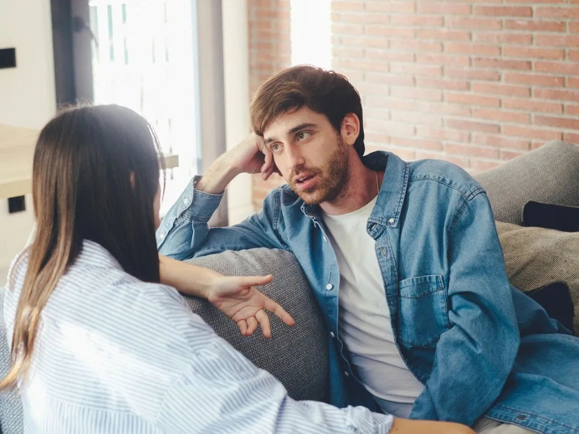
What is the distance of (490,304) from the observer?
5.29 ft

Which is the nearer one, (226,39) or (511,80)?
(511,80)

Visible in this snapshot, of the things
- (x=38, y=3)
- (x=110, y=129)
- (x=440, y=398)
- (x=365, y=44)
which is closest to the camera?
(x=110, y=129)

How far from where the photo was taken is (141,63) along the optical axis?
15.2ft

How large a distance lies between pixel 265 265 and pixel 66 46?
274cm

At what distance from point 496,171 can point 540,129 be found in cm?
191

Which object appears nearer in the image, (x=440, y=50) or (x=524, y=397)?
(x=524, y=397)

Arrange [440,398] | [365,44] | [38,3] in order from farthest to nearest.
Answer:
[365,44]
[38,3]
[440,398]

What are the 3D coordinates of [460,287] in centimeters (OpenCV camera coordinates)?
(33, 14, 163)

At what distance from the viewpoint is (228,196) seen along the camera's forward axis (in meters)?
5.16

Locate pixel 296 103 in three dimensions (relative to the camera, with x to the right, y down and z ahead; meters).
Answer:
(0.02, -0.25, 1.85)

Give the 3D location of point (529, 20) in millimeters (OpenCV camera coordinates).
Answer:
(1141, -936, 4073)

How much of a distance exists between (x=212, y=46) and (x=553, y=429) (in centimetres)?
377

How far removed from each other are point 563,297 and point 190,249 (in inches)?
33.6

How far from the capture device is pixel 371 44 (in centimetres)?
465

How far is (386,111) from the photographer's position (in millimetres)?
4650

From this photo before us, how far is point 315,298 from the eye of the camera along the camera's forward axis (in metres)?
1.83

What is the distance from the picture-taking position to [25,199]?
400cm

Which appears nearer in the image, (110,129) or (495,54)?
(110,129)

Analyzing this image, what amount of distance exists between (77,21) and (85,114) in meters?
3.21

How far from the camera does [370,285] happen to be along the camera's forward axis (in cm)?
179

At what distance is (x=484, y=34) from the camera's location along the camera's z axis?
4.22m

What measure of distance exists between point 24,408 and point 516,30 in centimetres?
348
